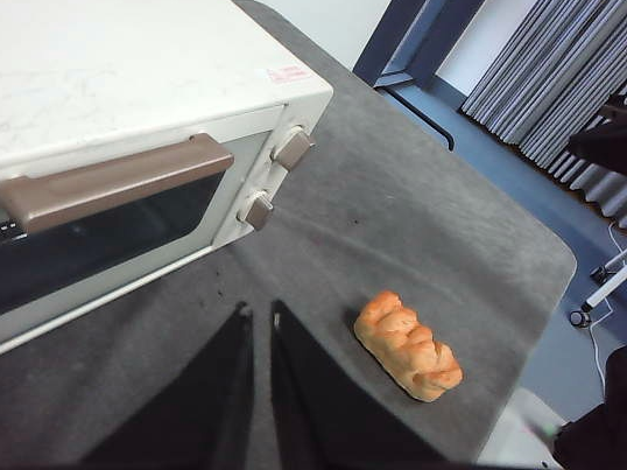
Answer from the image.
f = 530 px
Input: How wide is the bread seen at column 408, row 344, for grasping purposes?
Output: 5.6 centimetres.
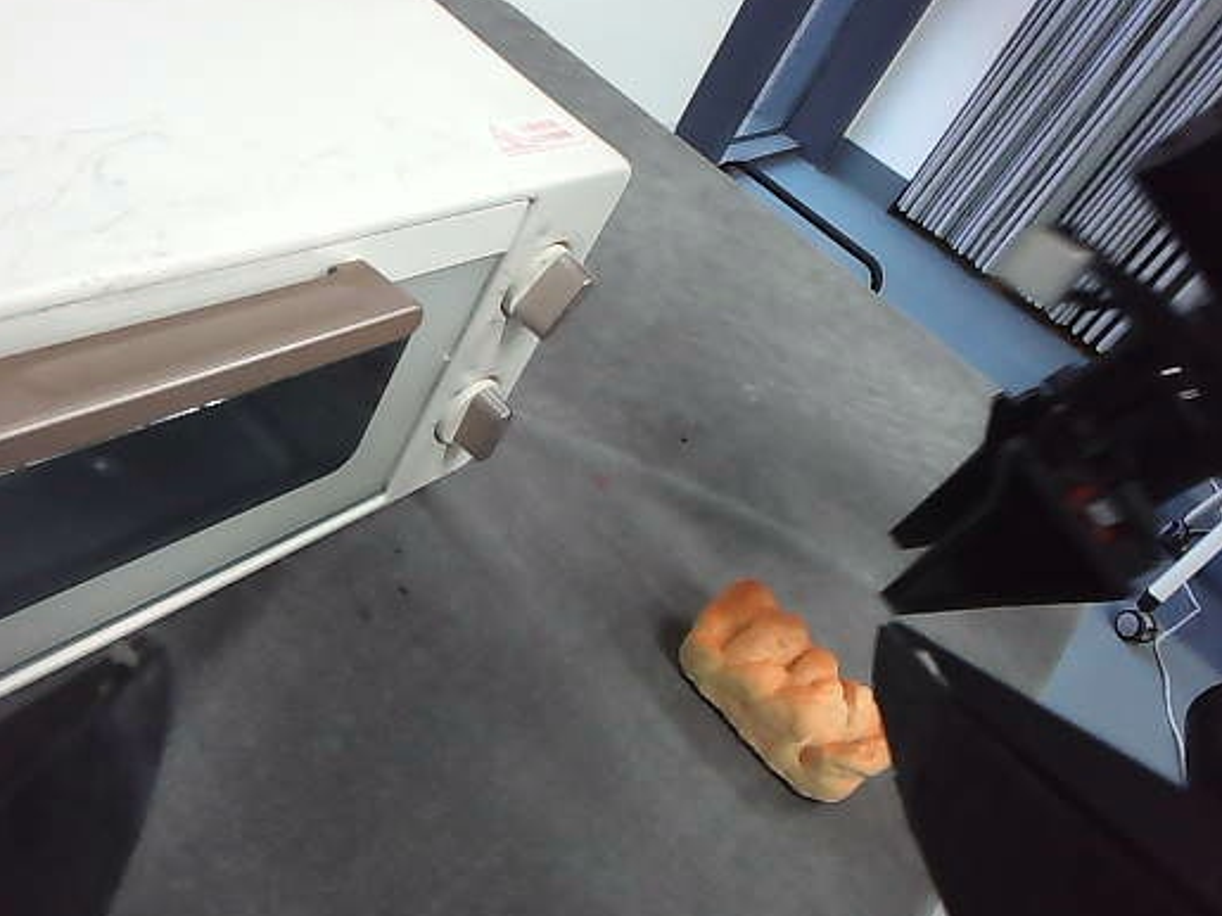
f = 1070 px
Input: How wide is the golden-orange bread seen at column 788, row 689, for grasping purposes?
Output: 5.6 centimetres.
